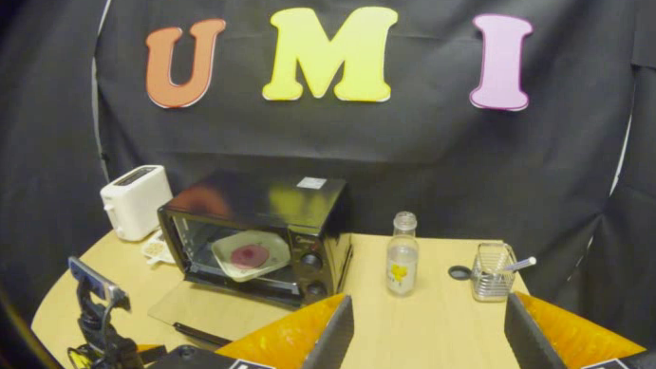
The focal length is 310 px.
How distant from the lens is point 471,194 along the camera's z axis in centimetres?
77.3

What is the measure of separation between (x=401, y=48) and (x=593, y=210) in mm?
809

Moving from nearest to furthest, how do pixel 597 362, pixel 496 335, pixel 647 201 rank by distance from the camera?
pixel 597 362 → pixel 496 335 → pixel 647 201

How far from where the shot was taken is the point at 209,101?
840 millimetres

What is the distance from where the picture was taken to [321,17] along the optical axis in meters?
0.728

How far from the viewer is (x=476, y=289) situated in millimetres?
500

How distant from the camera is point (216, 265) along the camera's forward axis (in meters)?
0.594

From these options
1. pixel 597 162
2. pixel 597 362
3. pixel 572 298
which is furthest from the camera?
pixel 572 298

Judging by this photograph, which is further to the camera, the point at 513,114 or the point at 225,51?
the point at 225,51

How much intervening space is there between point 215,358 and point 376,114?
759 millimetres

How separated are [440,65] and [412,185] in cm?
37.3

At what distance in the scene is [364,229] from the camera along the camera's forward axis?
34.80 inches

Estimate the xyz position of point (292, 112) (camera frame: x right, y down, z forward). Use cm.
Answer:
(-10.4, -21.9, 81.9)

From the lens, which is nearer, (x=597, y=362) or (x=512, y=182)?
(x=597, y=362)

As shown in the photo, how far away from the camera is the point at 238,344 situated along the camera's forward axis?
0.328ft

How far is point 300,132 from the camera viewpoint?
2.734 feet

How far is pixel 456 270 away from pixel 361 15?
0.760 m

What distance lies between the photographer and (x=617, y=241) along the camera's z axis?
58.0cm

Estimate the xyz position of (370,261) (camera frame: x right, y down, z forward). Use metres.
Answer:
(0.089, 0.195, 0.662)

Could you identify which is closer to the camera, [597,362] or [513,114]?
[597,362]

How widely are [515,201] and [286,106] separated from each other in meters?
0.714

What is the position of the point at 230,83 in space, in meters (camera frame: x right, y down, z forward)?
(-0.302, -0.321, 0.816)

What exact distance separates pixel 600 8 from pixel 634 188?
2.119 feet
